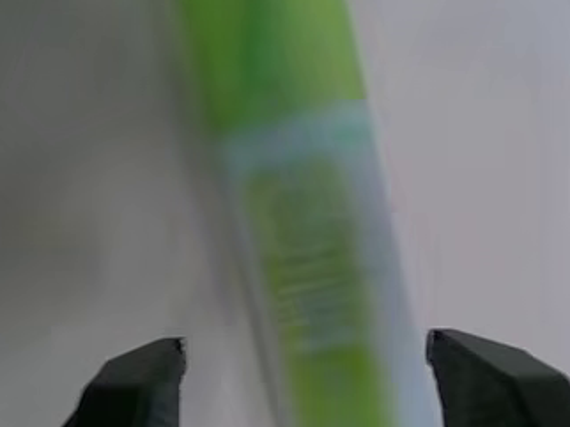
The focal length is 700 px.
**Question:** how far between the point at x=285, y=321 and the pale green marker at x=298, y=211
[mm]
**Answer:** 21mm

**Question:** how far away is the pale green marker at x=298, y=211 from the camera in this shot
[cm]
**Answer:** 12.8cm

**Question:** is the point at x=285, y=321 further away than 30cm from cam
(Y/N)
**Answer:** N

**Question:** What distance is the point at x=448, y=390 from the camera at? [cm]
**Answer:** 9.2cm

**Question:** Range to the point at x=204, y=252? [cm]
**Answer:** 12.8cm

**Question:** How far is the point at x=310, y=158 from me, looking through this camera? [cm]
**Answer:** 12.8cm

